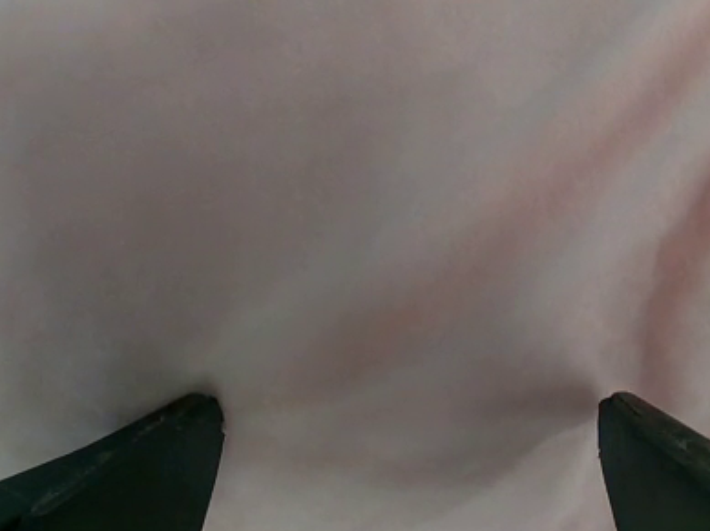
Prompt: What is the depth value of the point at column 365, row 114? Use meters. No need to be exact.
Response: Roughly 0.12 m.

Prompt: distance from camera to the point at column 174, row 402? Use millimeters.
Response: Roughly 140 mm.

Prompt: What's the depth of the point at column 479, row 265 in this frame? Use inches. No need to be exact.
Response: Roughly 5 in.

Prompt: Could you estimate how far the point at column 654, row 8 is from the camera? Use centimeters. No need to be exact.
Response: Roughly 11 cm.

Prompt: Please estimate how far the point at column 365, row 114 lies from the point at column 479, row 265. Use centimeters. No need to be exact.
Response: Roughly 4 cm.

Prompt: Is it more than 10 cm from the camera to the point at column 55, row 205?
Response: Yes.

